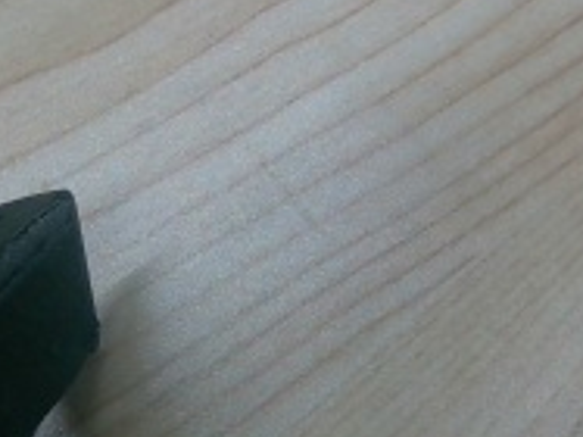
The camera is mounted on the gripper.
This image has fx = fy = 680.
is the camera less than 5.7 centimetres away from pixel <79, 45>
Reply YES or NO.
NO.
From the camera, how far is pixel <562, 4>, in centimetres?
Somewhere near 11.5 centimetres.
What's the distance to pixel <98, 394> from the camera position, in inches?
Close to 3.9 inches.
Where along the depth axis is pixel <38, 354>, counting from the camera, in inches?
Somewhere near 3.0 inches.
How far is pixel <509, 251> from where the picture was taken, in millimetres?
It's 100 millimetres away.
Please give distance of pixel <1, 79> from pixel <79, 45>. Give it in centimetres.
I'd say 1.4 centimetres.
